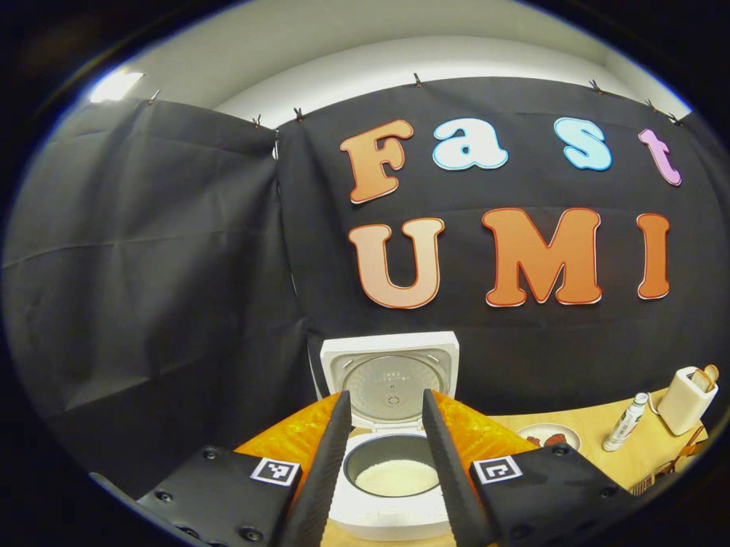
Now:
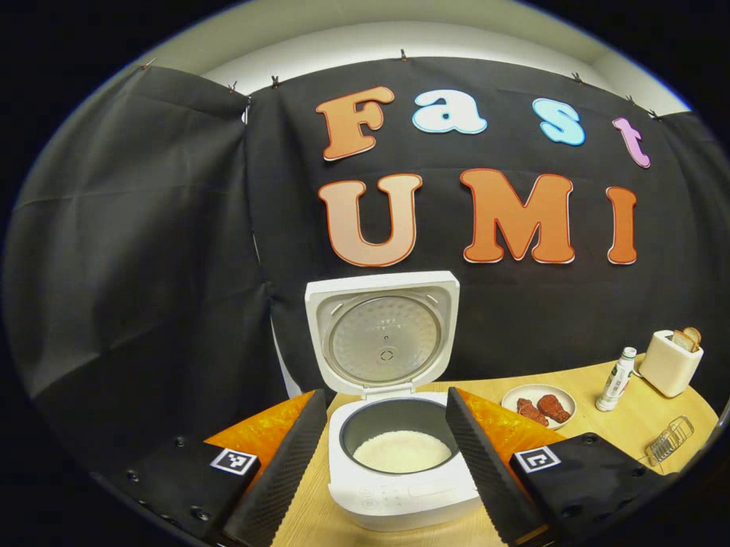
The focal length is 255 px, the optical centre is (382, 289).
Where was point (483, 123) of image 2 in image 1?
[504, 155]
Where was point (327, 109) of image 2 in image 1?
[350, 147]
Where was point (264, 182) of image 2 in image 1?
[298, 222]
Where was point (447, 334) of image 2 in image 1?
[449, 386]
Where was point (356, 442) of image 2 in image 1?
[358, 469]
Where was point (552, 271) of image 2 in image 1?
[577, 312]
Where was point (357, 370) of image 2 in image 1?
[368, 410]
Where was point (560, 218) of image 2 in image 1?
[586, 256]
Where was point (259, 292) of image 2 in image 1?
[297, 325]
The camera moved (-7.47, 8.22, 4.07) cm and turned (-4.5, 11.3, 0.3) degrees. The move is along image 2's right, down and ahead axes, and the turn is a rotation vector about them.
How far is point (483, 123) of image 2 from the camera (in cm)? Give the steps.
Match in image 1: (504, 155)
Lens distortion: too large to triangulate
Depth ≈ 59.7 cm
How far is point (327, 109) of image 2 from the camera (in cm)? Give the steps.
Match in image 1: (350, 147)
Lens distortion: too large to triangulate
Depth ≈ 71.3 cm
